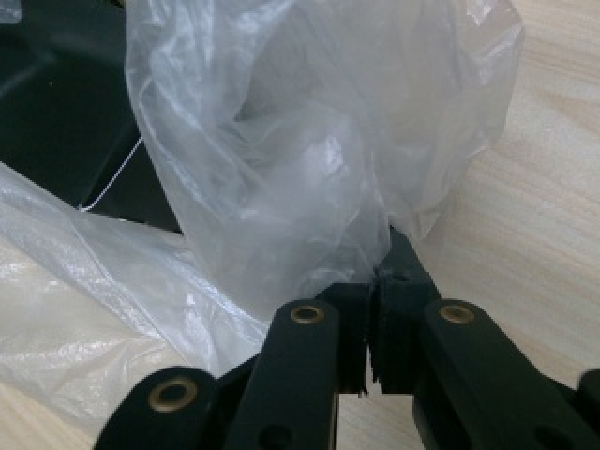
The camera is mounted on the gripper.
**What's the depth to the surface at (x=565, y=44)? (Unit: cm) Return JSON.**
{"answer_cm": 12.3}

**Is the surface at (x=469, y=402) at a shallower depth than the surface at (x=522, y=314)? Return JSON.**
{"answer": true}

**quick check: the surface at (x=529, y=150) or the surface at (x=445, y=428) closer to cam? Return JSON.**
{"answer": "surface at (x=445, y=428)"}

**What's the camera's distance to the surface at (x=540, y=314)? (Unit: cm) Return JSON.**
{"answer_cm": 11.4}

